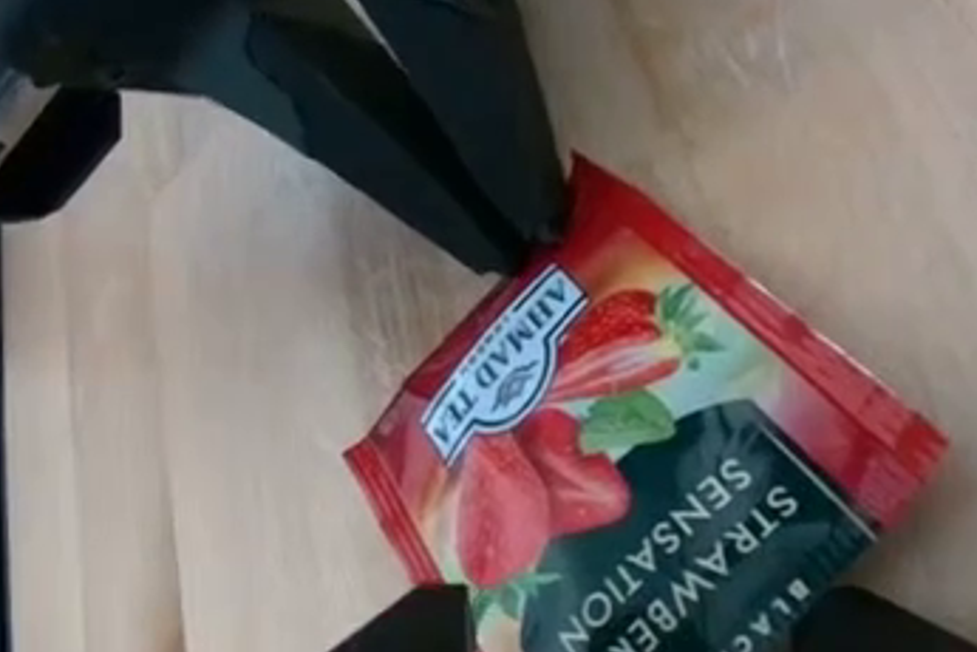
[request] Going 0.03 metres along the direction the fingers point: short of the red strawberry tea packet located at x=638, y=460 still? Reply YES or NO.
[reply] NO.
